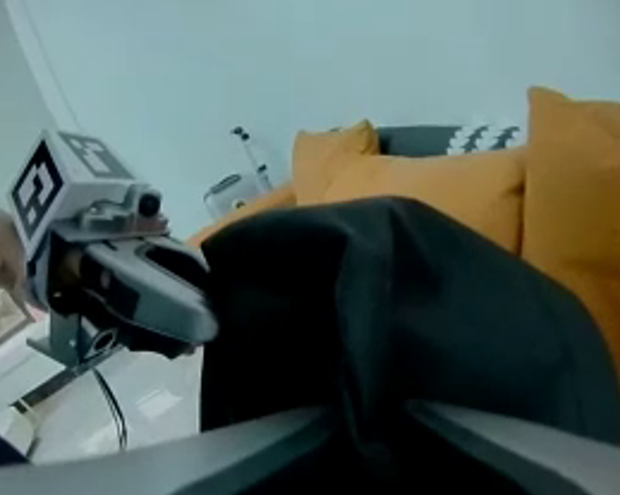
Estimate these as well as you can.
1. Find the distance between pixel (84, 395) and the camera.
2.10 metres
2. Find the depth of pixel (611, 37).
0.26 metres
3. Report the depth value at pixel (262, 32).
1.21 metres
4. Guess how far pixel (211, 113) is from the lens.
1.91 metres
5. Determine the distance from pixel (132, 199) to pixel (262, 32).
1.20 metres
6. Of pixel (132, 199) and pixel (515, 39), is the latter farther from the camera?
Yes
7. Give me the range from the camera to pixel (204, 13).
1.72 metres
